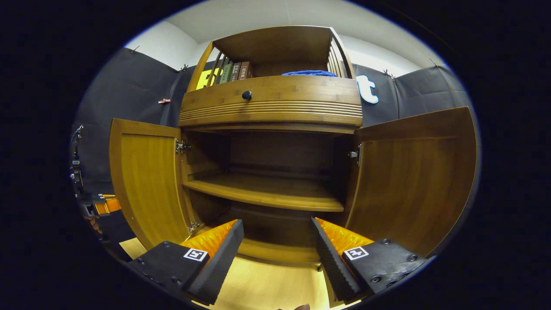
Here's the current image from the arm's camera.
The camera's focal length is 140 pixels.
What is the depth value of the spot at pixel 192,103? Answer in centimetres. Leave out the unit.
36
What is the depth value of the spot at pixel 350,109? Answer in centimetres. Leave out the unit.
27
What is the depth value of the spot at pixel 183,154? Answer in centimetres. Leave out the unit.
41
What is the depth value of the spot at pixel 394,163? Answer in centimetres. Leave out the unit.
15
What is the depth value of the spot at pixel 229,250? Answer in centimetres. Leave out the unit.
9
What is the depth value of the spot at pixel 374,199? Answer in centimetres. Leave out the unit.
19
